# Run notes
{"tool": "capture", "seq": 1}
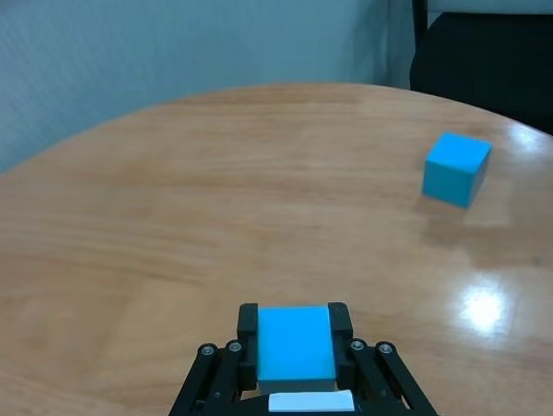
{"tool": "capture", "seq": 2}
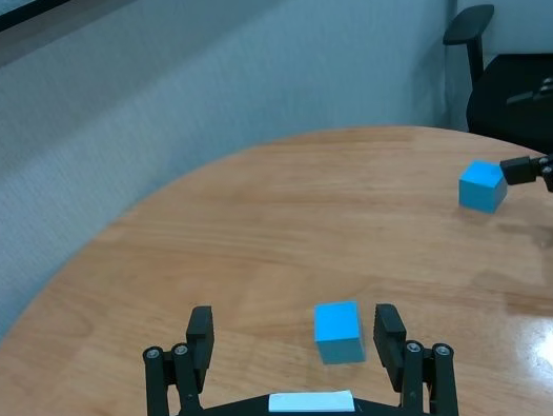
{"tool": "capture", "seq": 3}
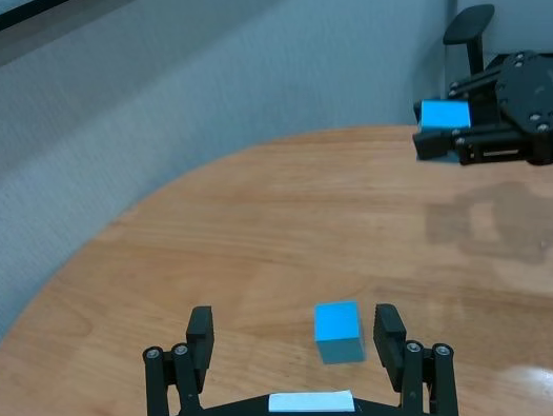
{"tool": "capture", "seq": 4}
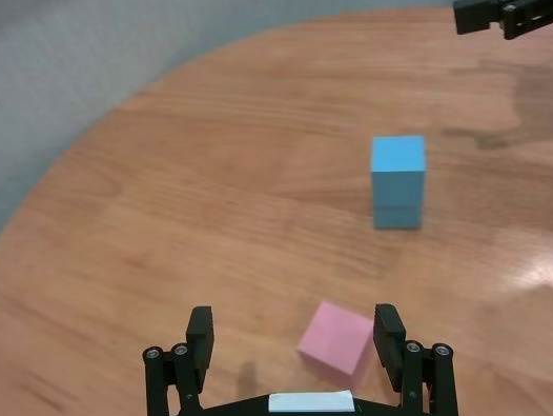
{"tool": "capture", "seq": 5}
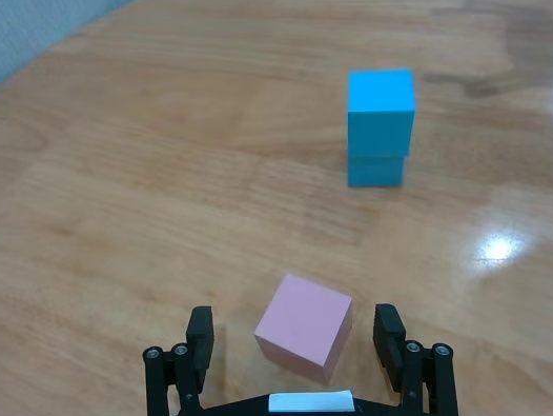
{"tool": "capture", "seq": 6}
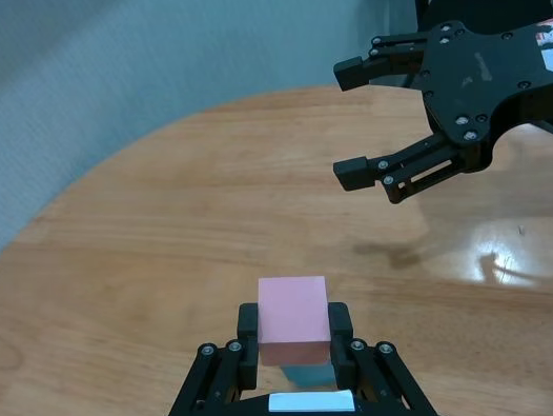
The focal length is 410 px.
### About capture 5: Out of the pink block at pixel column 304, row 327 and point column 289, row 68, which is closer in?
The nearer one is the pink block at pixel column 304, row 327.

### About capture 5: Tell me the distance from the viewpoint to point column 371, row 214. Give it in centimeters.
Looks like 22.6 centimeters.

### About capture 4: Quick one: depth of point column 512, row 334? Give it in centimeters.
I'd say 22.1 centimeters.

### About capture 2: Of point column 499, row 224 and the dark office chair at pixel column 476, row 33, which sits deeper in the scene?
That would be the dark office chair at pixel column 476, row 33.

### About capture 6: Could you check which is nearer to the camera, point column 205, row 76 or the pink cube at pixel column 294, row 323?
That's the pink cube at pixel column 294, row 323.

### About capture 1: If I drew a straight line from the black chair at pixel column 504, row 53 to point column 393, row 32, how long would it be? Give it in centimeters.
roughly 37.1 centimeters

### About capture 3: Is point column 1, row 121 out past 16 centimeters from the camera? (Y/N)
Y

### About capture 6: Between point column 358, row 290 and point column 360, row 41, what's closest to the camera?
Point column 358, row 290, by the look of it.

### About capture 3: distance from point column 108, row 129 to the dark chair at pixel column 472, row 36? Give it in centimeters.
Approximately 91.7 centimeters.

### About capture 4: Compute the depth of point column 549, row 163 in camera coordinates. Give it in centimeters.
Roughly 28.9 centimeters from the viewpoint.

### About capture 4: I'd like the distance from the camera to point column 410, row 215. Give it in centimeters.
I'd say 26.7 centimeters.

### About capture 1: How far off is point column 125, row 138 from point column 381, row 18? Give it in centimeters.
99.3 centimeters or so.

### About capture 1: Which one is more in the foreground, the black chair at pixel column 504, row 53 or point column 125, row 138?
It looks like point column 125, row 138 is nearer.

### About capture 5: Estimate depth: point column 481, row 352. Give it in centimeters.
Looks like 17.6 centimeters.

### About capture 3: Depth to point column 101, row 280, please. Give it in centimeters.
It's 43.6 centimeters away.

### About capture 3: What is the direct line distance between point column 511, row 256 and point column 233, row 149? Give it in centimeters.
Approximately 44.3 centimeters.

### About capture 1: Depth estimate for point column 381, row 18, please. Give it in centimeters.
114.9 centimeters.

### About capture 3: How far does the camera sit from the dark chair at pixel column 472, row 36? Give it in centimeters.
Depth: 101.0 centimeters.

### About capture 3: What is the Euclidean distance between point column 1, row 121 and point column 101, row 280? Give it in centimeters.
Roughly 18.9 centimeters in a straight line.

